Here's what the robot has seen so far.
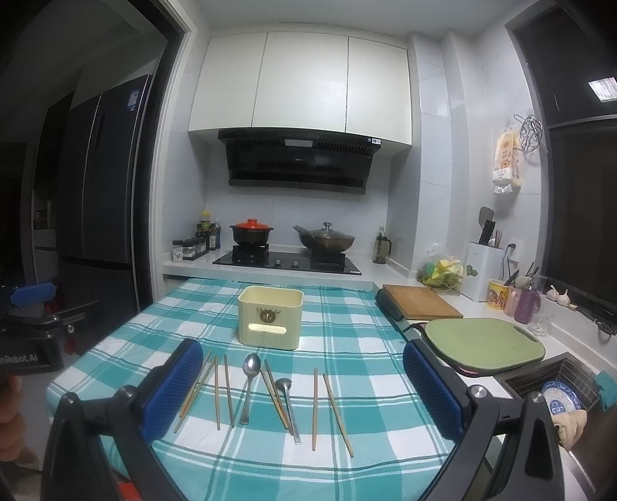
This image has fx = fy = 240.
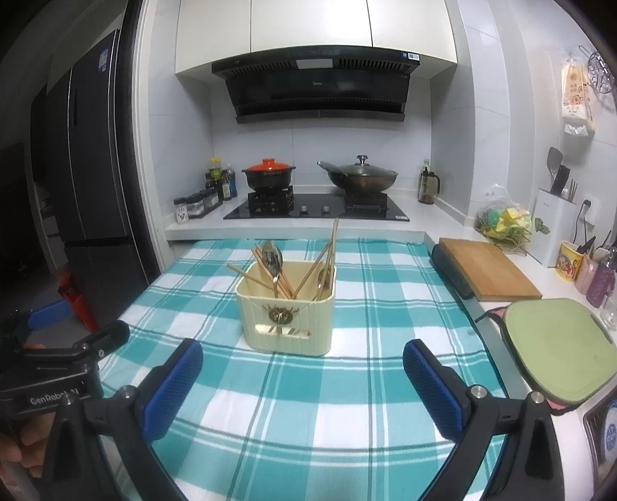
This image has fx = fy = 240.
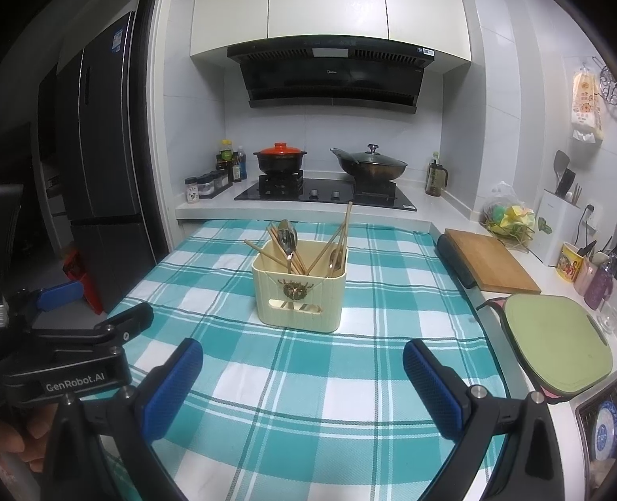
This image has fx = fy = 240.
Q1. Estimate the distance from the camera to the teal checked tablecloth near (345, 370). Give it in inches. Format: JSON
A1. {"answer_in": 14.0}

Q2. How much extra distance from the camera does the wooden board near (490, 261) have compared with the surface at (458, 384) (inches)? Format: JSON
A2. {"answer_in": 17.4}

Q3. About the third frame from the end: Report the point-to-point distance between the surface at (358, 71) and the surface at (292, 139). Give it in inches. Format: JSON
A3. {"answer_in": 23.1}

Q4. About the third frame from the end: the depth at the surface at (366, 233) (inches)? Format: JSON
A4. {"answer_in": 64.0}

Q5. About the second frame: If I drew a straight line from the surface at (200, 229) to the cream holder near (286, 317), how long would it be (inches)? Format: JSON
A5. {"answer_in": 26.3}

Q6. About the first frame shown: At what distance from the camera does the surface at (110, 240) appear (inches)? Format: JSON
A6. {"answer_in": 38.1}

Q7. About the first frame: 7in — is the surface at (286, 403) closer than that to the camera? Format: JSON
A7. {"answer": false}

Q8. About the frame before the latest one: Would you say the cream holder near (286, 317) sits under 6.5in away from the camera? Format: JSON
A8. {"answer": false}

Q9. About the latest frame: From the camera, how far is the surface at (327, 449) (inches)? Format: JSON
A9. {"answer_in": 9.4}

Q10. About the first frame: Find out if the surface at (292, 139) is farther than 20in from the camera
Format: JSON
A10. {"answer": true}

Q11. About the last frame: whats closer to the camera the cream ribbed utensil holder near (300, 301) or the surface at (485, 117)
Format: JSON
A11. {"answer": "cream ribbed utensil holder near (300, 301)"}

